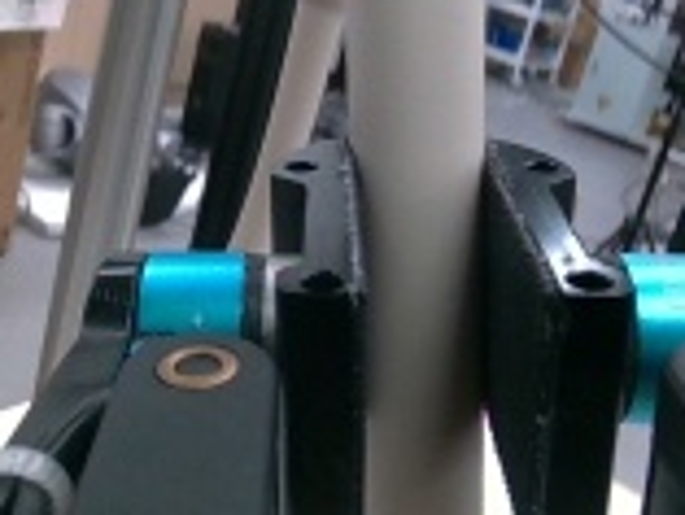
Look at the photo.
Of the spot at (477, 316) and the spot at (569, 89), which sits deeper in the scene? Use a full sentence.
Between the spot at (477, 316) and the spot at (569, 89), the object deeper in the scene is the spot at (569, 89).
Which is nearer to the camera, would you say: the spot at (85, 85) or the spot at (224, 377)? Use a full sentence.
Comparing the spot at (85, 85) with the spot at (224, 377), the nearer to the camera is the spot at (224, 377).
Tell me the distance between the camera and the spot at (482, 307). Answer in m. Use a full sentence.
The depth of the spot at (482, 307) is 0.094 metres.
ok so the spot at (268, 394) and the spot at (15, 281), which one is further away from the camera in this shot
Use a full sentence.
Measured from the camera, the farther of the spot at (268, 394) and the spot at (15, 281) is the spot at (15, 281).
